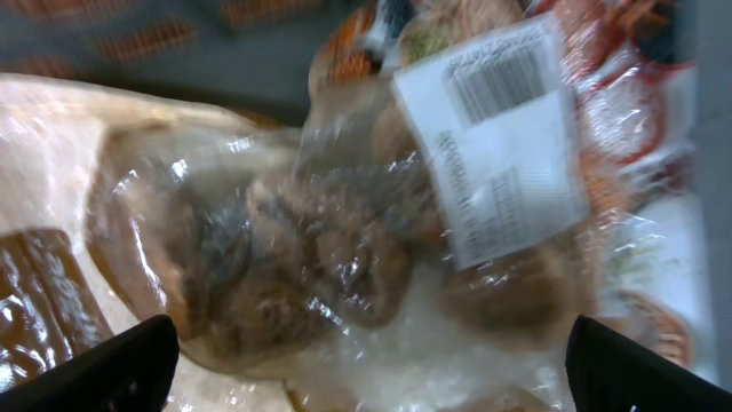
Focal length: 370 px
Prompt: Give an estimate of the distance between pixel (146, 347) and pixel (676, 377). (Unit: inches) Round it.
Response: Approximately 4 inches.

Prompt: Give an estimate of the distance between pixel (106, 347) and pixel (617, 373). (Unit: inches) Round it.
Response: Approximately 4 inches.

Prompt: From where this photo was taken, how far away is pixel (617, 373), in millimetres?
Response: It's roughly 70 millimetres from the lens.

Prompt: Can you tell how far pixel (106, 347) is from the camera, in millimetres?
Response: Depth: 71 millimetres.

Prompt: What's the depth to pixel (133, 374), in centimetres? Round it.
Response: 7 centimetres.

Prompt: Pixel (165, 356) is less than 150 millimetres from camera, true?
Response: Yes.

